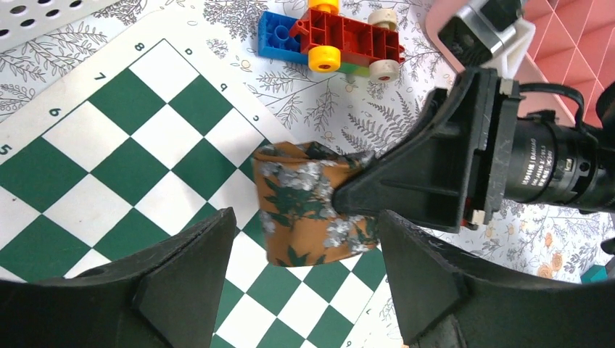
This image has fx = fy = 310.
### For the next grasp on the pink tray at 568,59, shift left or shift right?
right

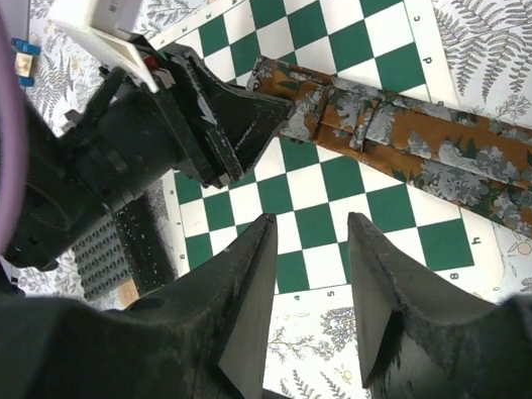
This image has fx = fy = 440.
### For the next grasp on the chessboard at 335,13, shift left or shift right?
right

